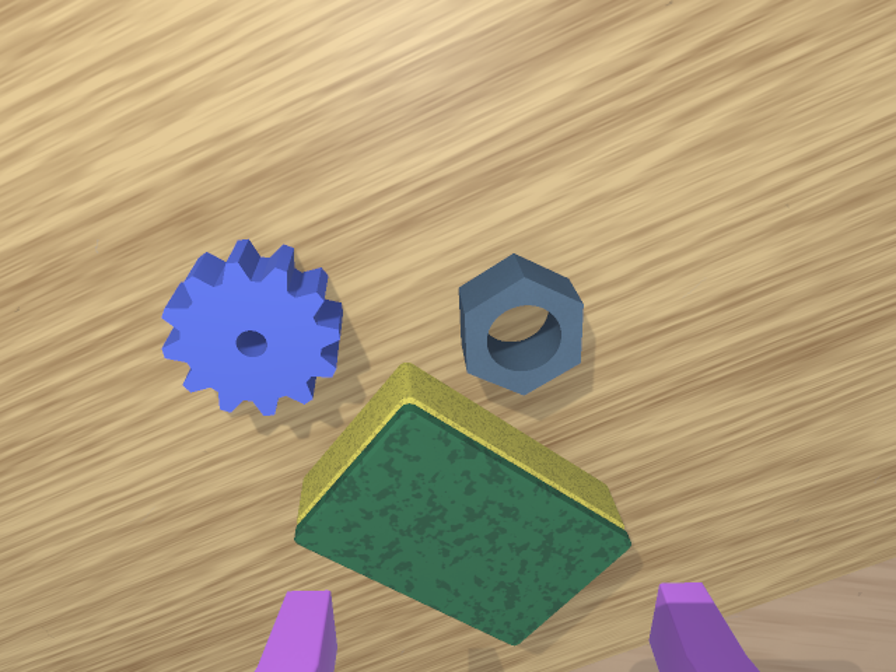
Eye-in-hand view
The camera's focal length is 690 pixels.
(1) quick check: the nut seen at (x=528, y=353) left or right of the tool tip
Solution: right
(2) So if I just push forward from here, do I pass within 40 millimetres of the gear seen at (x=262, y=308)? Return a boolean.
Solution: false
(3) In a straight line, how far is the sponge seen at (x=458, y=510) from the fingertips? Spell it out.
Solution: seventy-one millimetres
